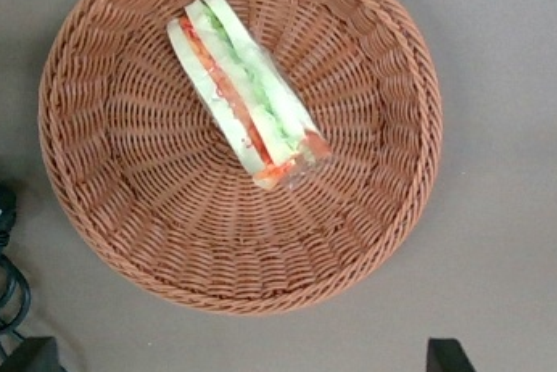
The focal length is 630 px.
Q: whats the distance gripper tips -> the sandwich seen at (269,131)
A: Approx. 9.2 in.
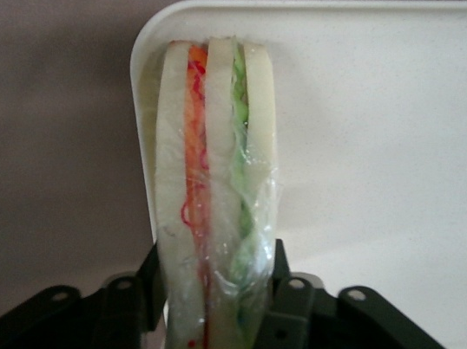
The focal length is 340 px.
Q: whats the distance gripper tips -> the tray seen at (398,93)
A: Approx. 4.9 in.
